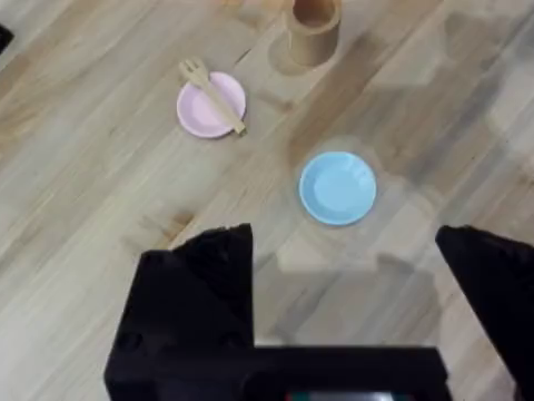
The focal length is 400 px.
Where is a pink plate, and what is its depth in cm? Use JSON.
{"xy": [201, 120], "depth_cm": 46.4}
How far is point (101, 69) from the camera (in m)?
0.496
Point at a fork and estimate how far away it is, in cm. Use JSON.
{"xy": [194, 70], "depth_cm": 46.1}
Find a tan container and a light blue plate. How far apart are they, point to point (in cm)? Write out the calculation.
Tan container: pixel (317, 37), depth: about 42.0 cm
Light blue plate: pixel (337, 183), depth: about 43.1 cm
Offset in the image plane: about 15.2 cm
Depth offset = 43.1 - 42.0 = 1.1 cm
Distance = sqrt(offset in the image plane^2 + depth offset^2) = sqrt(15.2^2 + 1.1^2) = 15.2 cm
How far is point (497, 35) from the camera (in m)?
0.457
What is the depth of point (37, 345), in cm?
42.3
